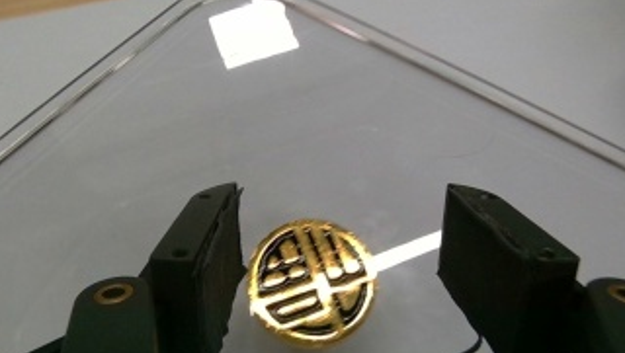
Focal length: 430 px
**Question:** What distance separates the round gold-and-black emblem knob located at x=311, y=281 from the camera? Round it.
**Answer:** 11 centimetres.

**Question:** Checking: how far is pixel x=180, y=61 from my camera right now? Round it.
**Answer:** 19 centimetres.

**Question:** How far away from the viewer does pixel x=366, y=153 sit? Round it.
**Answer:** 17 centimetres.

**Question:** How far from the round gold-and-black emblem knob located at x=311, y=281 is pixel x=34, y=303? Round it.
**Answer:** 9 centimetres.

